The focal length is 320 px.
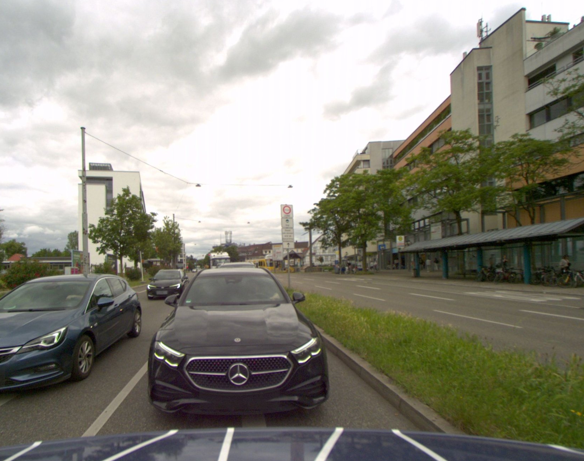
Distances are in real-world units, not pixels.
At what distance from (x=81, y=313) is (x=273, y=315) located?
287 centimetres

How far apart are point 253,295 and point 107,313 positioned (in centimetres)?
236

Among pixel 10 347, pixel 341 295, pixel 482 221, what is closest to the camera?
pixel 10 347

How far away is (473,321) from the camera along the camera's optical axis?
10.3 m

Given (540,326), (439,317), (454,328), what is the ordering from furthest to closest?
(439,317)
(540,326)
(454,328)

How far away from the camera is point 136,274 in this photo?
28884 mm

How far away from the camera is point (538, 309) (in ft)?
45.2

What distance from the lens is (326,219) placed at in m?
45.0

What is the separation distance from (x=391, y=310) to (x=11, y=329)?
1134 centimetres

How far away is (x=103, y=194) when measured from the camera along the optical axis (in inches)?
2695

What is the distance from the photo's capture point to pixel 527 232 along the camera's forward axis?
2225cm

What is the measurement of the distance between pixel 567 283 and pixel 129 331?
23.1 m

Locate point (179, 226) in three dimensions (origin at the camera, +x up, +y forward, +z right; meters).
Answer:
(0.64, 51.88, -19.21)

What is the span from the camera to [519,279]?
23.3 m

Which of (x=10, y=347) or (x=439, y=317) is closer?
(x=10, y=347)

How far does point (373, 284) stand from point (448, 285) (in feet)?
15.8

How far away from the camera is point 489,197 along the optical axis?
27609 millimetres

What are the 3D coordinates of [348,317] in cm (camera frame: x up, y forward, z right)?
(-212, 798, 128)

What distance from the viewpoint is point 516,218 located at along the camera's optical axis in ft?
116

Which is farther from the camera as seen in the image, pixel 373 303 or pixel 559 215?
pixel 559 215

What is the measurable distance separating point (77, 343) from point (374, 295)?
1535 cm

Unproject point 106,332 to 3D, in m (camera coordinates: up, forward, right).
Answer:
(-1.66, 4.66, -3.05)

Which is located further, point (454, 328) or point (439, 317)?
point (439, 317)
